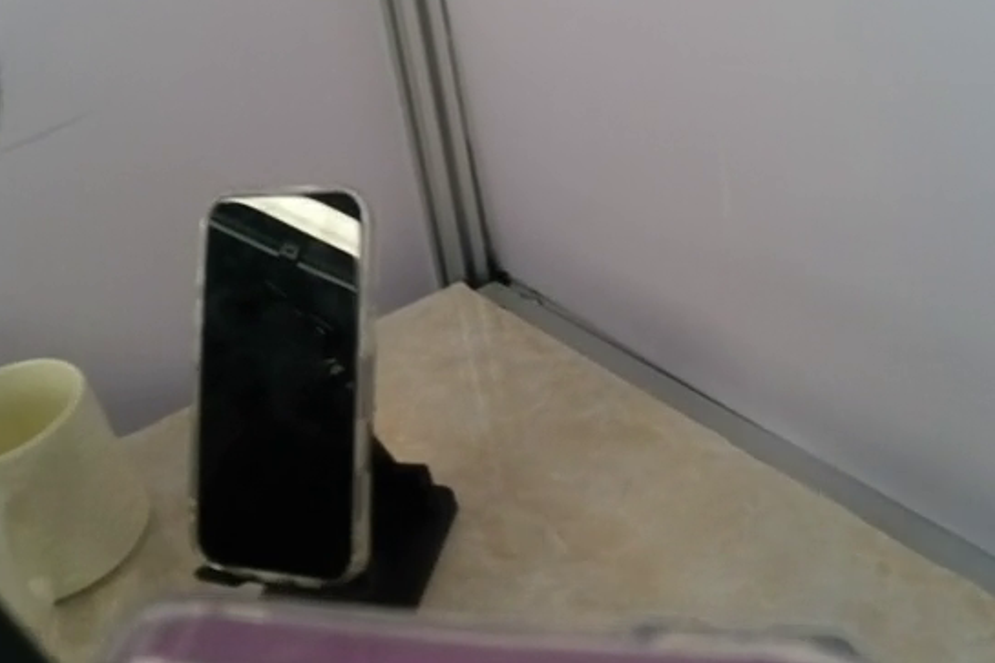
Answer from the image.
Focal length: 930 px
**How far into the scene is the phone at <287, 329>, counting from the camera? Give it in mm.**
around 349mm

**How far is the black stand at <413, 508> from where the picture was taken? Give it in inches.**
around 16.7in

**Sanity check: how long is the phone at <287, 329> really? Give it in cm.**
around 14.9cm

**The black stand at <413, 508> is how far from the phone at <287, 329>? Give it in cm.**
around 12.2cm

